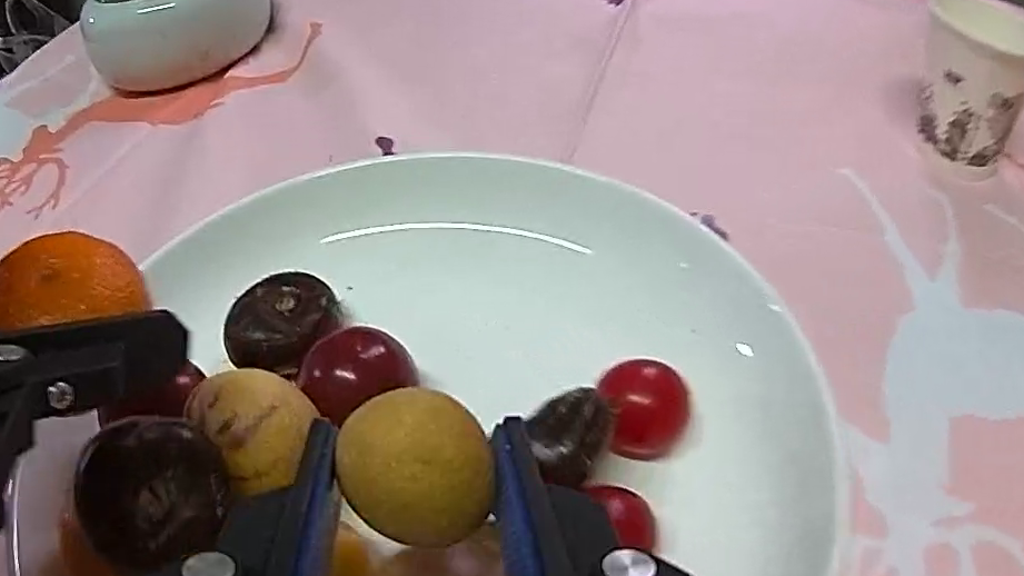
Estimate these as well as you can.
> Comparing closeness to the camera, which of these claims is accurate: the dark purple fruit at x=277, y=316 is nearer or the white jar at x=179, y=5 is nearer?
the dark purple fruit is nearer
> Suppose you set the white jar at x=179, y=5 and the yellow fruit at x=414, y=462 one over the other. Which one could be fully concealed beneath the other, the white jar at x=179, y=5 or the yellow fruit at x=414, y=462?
the yellow fruit
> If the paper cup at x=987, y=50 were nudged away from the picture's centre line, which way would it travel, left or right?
right
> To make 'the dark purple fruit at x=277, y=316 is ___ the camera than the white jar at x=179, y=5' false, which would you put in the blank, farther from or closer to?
farther from
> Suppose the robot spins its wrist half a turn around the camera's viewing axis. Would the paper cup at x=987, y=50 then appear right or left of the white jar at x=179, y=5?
left
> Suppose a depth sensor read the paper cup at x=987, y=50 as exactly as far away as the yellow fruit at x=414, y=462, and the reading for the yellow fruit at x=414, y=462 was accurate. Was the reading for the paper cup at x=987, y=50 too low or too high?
too low
